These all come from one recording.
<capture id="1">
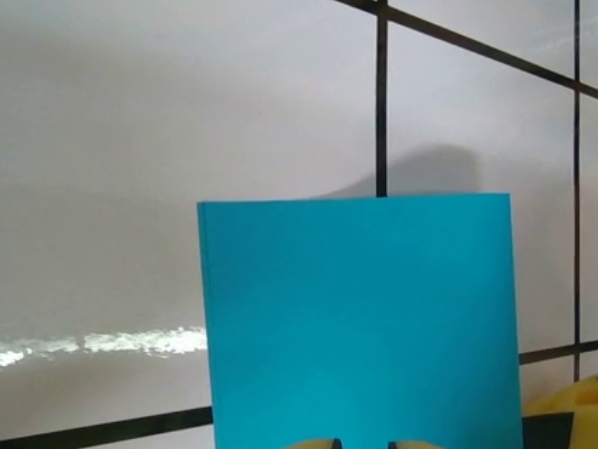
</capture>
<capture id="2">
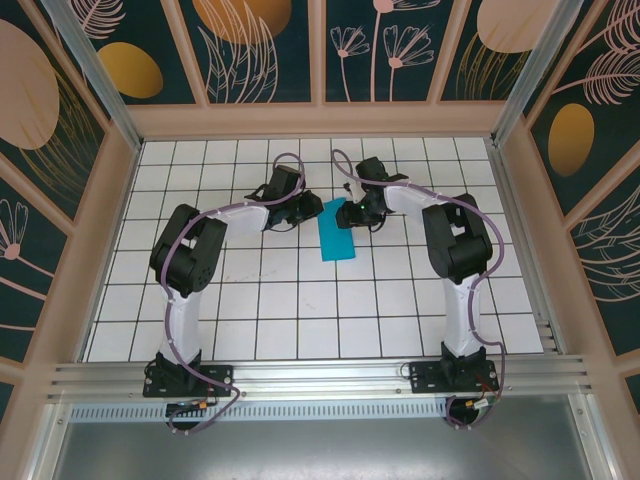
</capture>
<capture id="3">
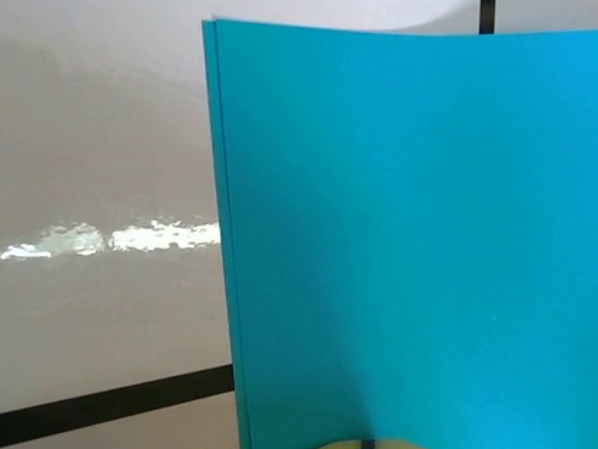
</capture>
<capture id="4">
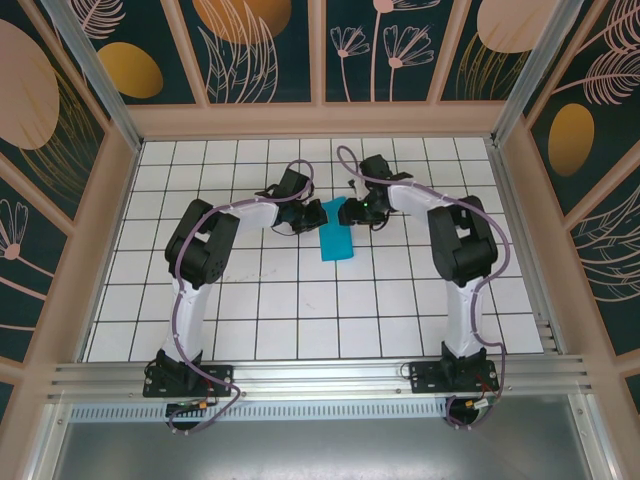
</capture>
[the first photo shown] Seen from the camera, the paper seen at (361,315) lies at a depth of 14.2 centimetres.
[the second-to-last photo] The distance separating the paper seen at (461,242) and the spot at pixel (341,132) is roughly 2.8 centimetres.
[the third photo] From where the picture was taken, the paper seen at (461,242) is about 9.1 centimetres away.
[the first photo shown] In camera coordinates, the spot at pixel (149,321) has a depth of 11.5 centimetres.
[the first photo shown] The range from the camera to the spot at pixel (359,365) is 14.2 centimetres.
